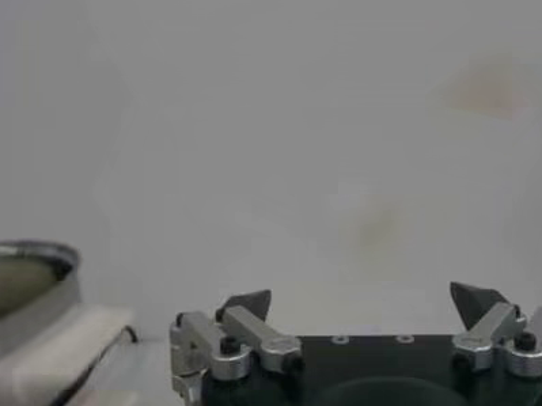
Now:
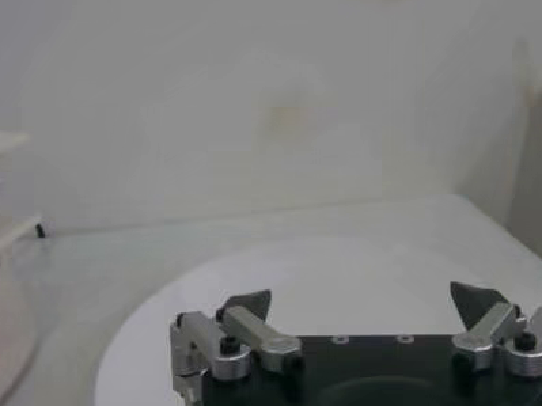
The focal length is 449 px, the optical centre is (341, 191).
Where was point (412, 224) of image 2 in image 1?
hidden
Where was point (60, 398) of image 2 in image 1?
out of view
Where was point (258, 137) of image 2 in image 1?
[350, 254]
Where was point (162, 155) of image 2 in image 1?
[252, 268]
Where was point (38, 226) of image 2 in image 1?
[128, 329]
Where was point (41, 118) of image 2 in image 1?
[143, 229]
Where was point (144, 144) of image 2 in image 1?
[236, 256]
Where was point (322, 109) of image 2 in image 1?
[418, 226]
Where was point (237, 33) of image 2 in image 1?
[333, 150]
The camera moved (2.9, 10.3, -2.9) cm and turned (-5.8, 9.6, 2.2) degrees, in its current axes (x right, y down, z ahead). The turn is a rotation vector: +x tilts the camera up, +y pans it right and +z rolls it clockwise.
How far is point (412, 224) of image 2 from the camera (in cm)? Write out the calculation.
In image 1: hidden, so can't triangulate
Estimated depth ≈ 60.6 cm
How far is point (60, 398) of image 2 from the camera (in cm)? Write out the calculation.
In image 1: out of view, so can't triangulate
Estimated depth ≈ 33.8 cm
